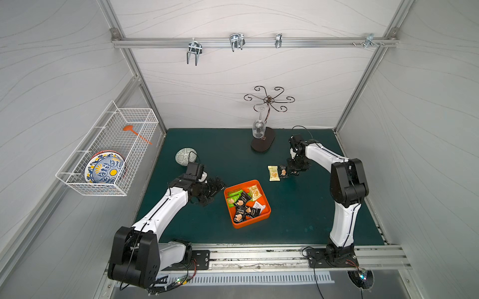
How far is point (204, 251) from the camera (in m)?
0.767
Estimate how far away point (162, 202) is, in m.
0.520
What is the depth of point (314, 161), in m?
0.704
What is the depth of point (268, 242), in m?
0.800
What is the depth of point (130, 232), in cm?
42.2
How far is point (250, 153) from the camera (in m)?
1.141
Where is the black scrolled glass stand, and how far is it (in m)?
(261, 144), 1.153 m
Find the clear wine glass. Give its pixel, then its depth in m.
(259, 127), 0.966 m
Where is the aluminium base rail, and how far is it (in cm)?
(224, 259), 76.1 cm
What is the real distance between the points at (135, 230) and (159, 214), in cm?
6.4
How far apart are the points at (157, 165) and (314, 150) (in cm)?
86.0
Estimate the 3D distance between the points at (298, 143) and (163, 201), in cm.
55.5
